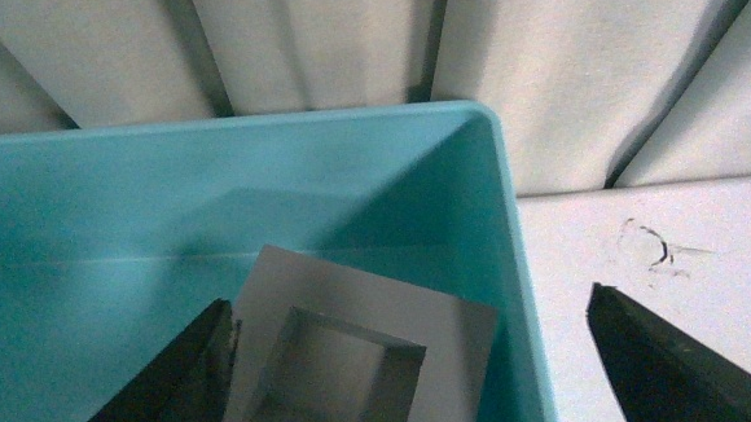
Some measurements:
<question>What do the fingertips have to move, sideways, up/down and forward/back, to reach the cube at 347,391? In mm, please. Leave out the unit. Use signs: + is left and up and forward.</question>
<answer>[+8, -72, +37]</answer>
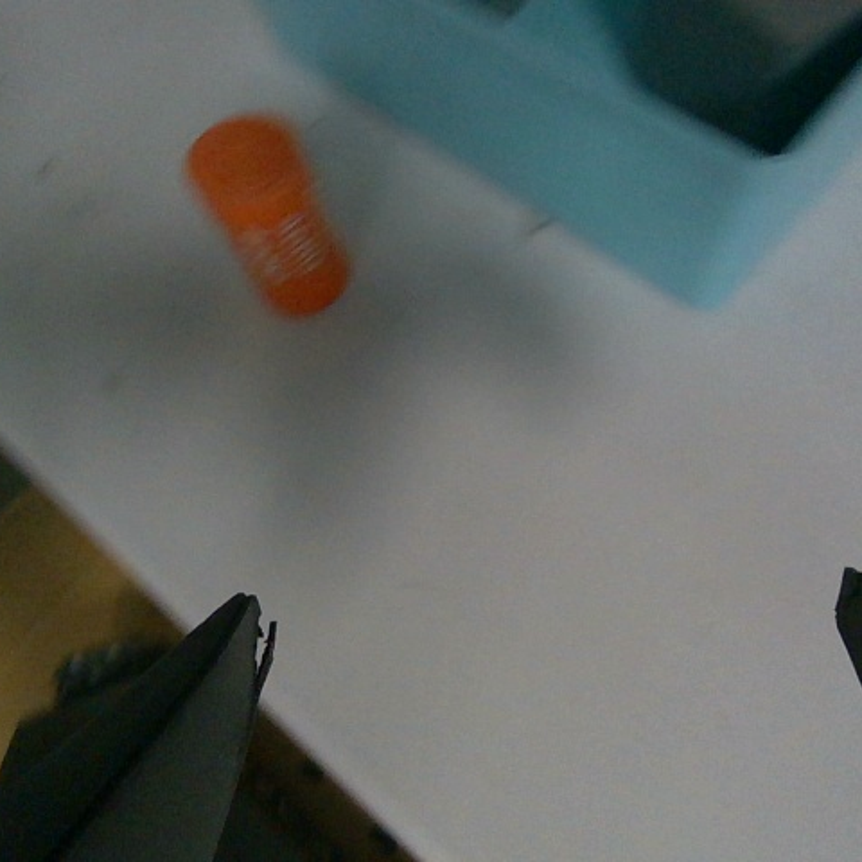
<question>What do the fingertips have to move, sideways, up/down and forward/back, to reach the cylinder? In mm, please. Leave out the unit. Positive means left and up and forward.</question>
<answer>[+86, +5, +213]</answer>
